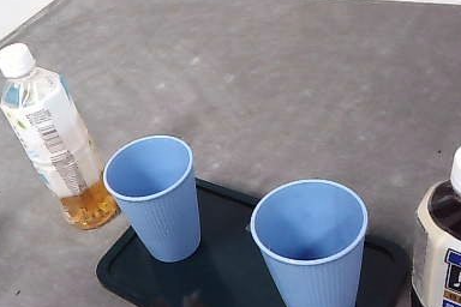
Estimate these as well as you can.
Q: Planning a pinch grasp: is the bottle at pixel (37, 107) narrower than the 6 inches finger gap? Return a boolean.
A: true
